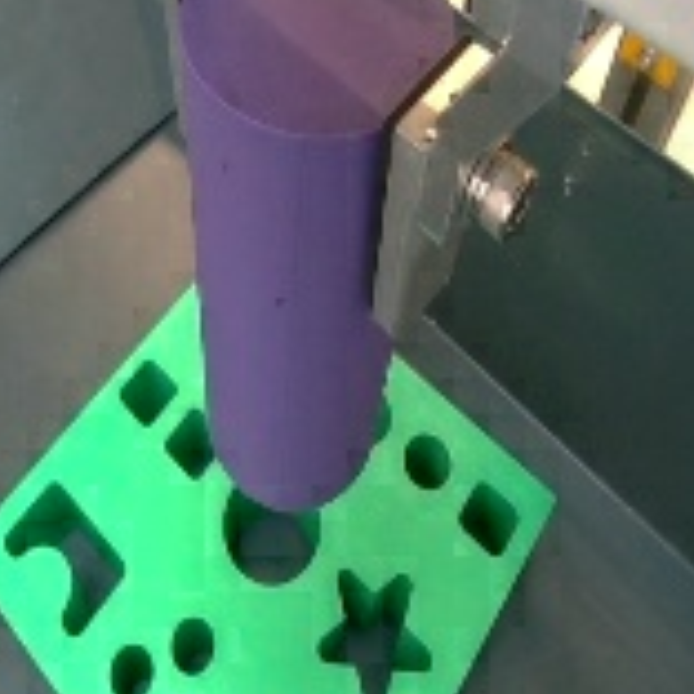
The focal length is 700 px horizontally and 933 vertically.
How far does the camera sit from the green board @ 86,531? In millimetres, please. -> roughly 385 millimetres
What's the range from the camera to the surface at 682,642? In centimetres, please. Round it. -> roughly 41 centimetres
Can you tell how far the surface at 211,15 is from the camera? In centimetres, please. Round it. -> roughly 12 centimetres
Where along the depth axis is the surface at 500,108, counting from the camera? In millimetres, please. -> roughly 112 millimetres
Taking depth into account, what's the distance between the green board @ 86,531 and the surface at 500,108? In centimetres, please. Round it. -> roughly 34 centimetres
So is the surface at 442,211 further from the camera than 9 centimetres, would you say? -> yes
